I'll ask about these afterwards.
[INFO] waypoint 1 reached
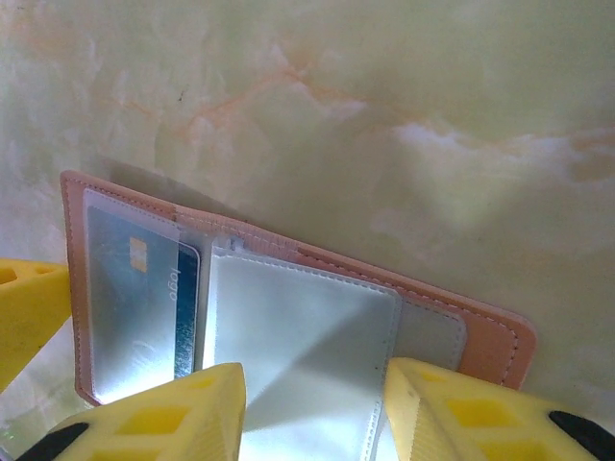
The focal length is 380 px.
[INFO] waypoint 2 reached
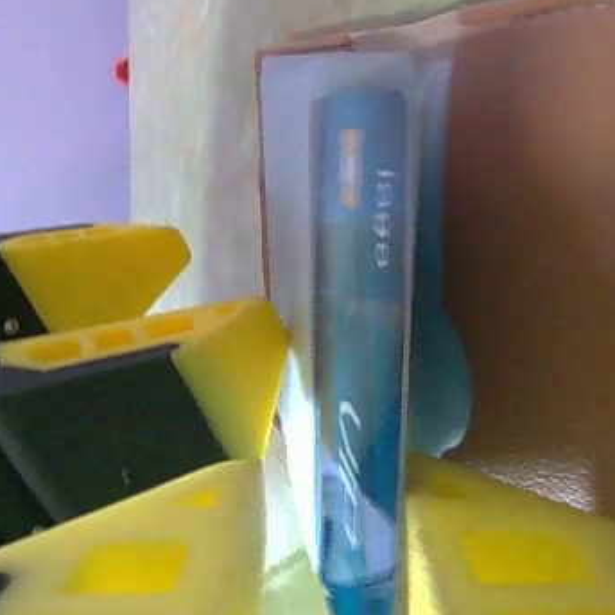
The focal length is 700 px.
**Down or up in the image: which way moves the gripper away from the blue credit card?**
down

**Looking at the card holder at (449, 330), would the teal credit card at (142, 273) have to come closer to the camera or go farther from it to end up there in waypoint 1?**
closer

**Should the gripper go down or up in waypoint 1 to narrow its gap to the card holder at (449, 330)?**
up

